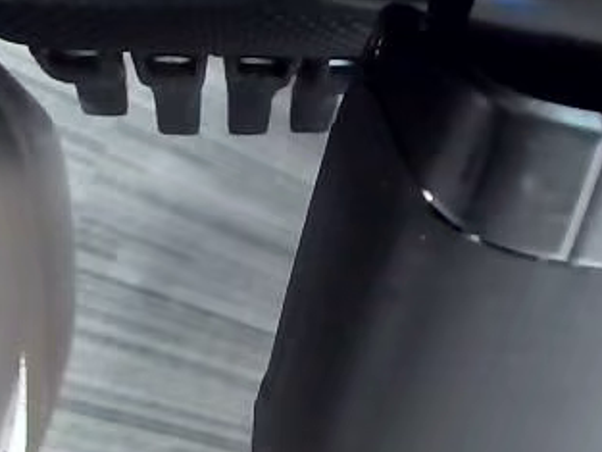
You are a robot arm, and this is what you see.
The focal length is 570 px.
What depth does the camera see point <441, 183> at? Estimated at 47 millimeters.
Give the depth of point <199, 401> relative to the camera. It's 612 millimeters away.
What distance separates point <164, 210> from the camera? Depth: 607 millimeters.
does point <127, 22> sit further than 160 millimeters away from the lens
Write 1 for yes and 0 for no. 0
